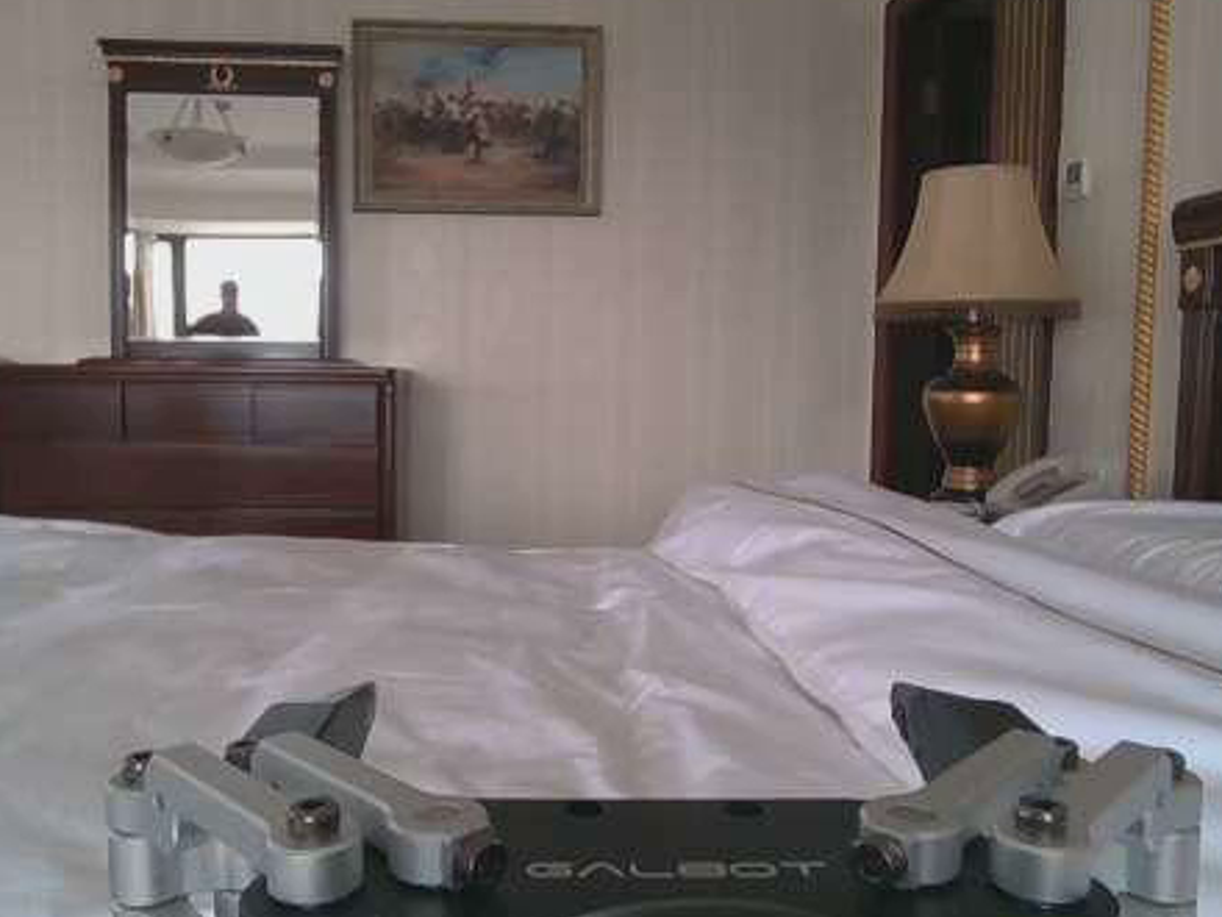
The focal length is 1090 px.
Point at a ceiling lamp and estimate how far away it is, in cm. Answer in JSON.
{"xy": [187, 140], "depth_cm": 337.6}
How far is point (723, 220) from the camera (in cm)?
358.1
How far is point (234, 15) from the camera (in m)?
3.410
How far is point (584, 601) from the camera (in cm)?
122.2
